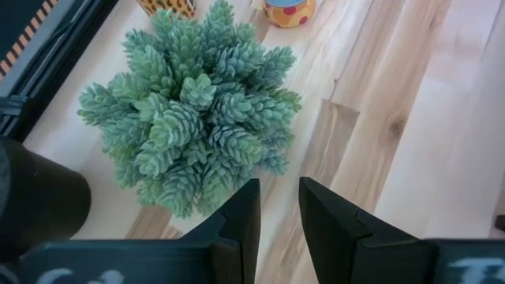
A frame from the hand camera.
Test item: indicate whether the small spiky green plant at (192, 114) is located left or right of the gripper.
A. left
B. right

A

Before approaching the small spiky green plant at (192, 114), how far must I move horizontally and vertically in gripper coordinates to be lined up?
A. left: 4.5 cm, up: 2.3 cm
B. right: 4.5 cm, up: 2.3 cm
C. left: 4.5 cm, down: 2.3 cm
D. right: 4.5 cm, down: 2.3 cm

A

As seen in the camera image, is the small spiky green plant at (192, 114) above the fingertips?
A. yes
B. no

A

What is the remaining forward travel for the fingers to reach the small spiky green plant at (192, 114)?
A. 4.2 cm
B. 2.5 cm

A

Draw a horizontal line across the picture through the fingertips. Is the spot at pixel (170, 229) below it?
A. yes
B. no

A

